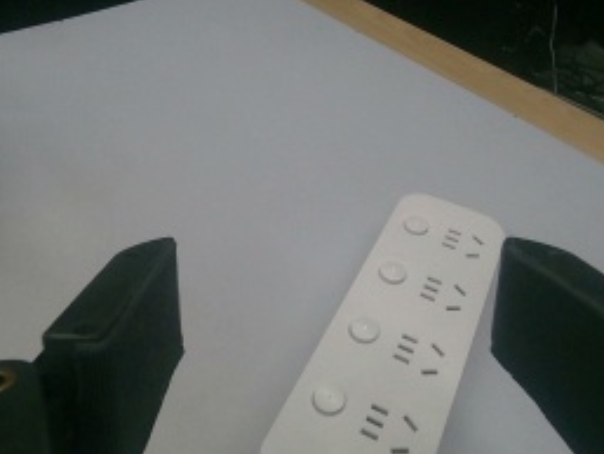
**Question:** What's the distance from my viewpoint to the spot at pixel <572, 8>, in centimeters? Just the number.
**Answer:** 198.1

**Question:** Could you estimate how far the spot at pixel <313, 375> is from the camera, in centimeters? Just the number.
**Answer:** 23.8

**Question:** I need to know if the spot at pixel <424, 179> is closer than 20 cm to the camera.
**Answer:** no

**Question:** is the spot at pixel <276, 281> more distant from the lens than the spot at pixel <327, 386>
**Answer:** yes

**Question:** Compare the depth of the spot at pixel <471, 424> and the spot at pixel <66, 76>. Which is farther?
**Answer:** spot at pixel <66, 76>

**Question:** Between the spot at pixel <424, 179> and the spot at pixel <572, 8>, what's the distance, in centimeters? Just the number.
**Answer:** 199.4

